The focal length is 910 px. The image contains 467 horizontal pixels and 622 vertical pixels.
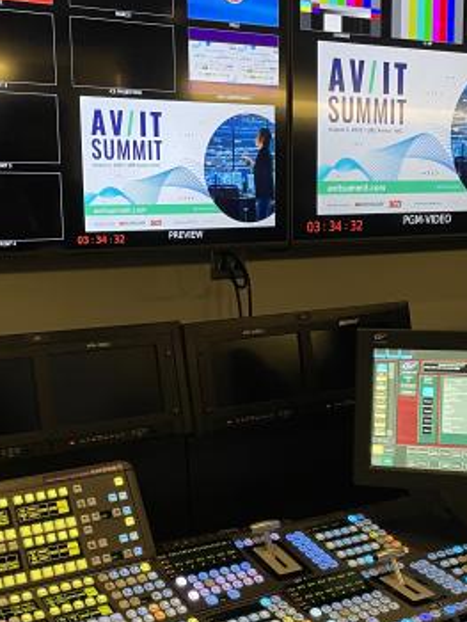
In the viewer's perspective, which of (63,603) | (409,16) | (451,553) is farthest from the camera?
(409,16)

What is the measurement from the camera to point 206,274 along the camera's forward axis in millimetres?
2327

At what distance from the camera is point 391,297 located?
2651 mm

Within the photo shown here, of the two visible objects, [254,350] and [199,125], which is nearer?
[254,350]

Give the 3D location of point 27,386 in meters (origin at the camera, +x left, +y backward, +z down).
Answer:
(0.35, -1.56, 0.13)

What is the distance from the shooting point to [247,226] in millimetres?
2264

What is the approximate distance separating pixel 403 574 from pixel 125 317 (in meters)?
1.03

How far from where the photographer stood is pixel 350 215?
7.93 ft

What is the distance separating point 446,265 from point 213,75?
973 millimetres

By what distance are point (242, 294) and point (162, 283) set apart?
0.23 m

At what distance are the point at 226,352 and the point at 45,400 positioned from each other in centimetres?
36

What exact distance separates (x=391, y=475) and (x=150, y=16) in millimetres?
1158

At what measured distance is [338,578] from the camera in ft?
4.75

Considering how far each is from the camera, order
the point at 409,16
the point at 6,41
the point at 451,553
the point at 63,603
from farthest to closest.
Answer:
the point at 409,16, the point at 6,41, the point at 451,553, the point at 63,603

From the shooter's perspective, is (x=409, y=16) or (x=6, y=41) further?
(x=409, y=16)

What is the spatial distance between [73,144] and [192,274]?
464mm

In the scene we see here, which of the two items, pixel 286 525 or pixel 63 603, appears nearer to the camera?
pixel 63 603

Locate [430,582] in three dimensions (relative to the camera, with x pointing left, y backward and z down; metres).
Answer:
(-0.32, -1.44, 0.43)

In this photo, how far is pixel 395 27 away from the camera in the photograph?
246 centimetres

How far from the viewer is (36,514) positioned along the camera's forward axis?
4.61ft

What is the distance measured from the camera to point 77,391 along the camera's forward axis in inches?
63.0

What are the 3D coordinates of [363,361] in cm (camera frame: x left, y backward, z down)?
(-24, -170, 9)

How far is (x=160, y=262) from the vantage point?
2224 mm
